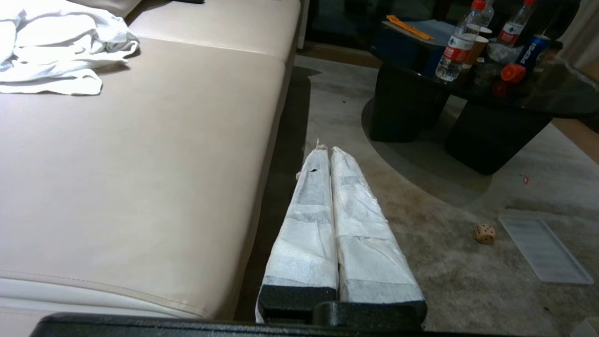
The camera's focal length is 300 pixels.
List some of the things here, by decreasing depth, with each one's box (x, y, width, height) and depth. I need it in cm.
plastic water bottle: [497, 0, 38, 46]; 114.0 cm
blue can: [515, 35, 36, 38]; 106.0 cm
clear plastic tray: [499, 215, 95, 70]; 101.6 cm
brown paper cup: [464, 36, 25, 29]; 96.4 cm
red round object: [501, 63, 25, 20]; 96.2 cm
plastic water bottle: [435, 0, 51, 81]; 82.2 cm
white cloth: [0, 0, 139, 95]; 62.9 cm
beige leather sofa: [0, 0, 300, 337]; 40.2 cm

